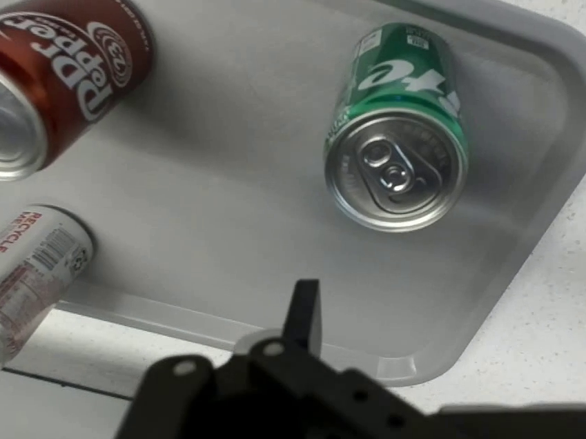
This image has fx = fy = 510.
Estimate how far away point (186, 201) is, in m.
0.33
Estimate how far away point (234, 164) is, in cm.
30.7
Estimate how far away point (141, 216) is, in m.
0.34
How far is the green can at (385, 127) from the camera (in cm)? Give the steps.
True size ≈ 4.5 cm
Edge pixels: (330, 127), (462, 127)
Apparent size = 462 - 330 = 132 px
Depth = focal length · true size / apparent size = 510 · 4.5 / 132 = 17.4 cm
